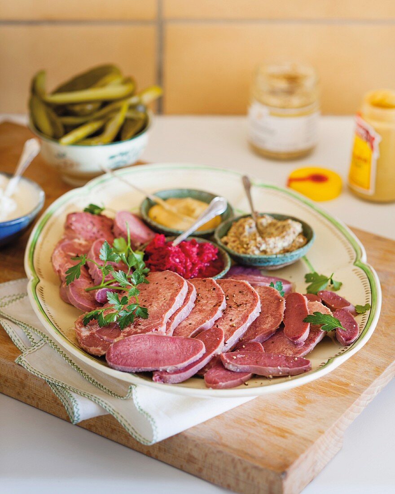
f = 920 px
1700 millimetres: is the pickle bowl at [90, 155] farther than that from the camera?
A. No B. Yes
A.
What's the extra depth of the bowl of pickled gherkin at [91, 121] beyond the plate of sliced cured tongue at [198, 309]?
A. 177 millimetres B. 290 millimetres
B.
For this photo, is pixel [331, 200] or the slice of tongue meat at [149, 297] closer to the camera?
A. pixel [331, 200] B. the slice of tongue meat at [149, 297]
B.
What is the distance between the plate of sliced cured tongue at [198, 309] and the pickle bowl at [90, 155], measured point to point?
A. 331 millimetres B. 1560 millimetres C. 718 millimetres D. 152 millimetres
A.
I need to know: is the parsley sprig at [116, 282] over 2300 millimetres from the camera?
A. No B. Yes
A.
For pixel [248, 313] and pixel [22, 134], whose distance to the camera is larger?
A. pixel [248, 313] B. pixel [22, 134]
B.
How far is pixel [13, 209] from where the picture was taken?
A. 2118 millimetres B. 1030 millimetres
B.
